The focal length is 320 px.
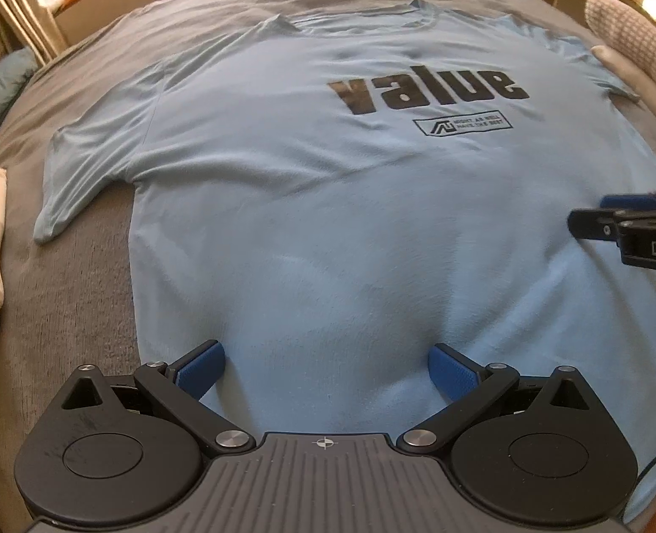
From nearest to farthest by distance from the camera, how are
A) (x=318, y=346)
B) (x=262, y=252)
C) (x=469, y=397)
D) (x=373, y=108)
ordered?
1. (x=469, y=397)
2. (x=318, y=346)
3. (x=262, y=252)
4. (x=373, y=108)

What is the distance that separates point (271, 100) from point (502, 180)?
17.4cm

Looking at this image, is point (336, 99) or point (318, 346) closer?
point (318, 346)

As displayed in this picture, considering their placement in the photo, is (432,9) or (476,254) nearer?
(476,254)

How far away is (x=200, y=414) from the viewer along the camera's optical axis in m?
0.068

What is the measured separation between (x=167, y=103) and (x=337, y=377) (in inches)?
10.12

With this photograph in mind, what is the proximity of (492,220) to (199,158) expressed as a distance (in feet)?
0.612

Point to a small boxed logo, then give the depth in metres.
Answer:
[462, 127], 0.197 metres

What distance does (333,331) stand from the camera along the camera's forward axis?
5.62 inches

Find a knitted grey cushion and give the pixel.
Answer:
(625, 31)

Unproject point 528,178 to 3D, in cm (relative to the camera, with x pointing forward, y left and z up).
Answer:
(17.6, -13.4, 5.9)

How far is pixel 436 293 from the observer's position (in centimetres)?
14.8

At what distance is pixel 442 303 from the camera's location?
0.479ft

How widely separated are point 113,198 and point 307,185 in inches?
5.64

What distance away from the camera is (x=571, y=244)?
155 millimetres

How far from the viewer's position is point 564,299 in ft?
0.464

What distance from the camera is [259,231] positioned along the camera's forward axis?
0.167 m

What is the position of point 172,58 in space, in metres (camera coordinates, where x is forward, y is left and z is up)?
(0.266, 0.172, 0.232)

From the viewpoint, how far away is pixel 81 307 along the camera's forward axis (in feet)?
0.511
